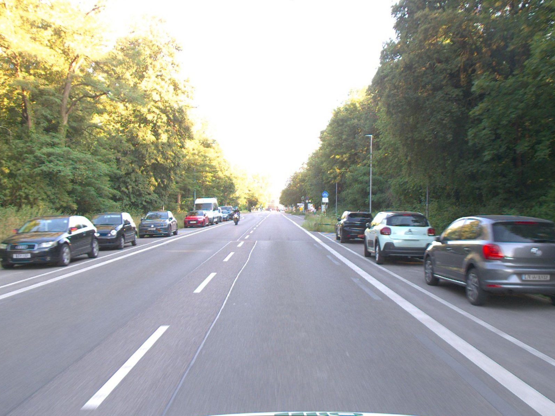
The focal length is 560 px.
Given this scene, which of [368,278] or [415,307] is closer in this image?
[415,307]

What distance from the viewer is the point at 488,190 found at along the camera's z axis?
971 inches

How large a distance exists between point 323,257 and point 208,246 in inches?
253

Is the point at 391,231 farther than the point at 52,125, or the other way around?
the point at 52,125

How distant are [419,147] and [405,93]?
423cm

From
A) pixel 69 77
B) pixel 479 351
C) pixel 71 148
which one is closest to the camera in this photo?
pixel 479 351

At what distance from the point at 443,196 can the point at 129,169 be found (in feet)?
98.5

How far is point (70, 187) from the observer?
3765cm

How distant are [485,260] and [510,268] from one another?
448 millimetres

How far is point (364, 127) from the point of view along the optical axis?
69397 millimetres

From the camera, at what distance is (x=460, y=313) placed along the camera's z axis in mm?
8352

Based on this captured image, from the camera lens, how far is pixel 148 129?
5387 centimetres

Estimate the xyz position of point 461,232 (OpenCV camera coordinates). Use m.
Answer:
(3.40, 0.44, 10.24)

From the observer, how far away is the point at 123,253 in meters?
20.1

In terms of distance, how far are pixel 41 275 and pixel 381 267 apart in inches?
338

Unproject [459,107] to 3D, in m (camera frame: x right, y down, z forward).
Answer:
(7.30, -3.85, 22.34)

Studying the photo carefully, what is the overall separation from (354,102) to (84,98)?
43757mm

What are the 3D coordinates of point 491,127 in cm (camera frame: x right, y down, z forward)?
(750, -270, 1949)

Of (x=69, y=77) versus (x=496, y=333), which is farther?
(x=69, y=77)

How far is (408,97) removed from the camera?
24033 mm

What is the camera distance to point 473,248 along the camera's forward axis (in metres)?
9.13

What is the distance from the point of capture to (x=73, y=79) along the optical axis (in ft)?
116

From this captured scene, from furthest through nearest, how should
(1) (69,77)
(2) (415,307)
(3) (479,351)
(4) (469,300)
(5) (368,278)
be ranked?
(1) (69,77)
(5) (368,278)
(4) (469,300)
(2) (415,307)
(3) (479,351)
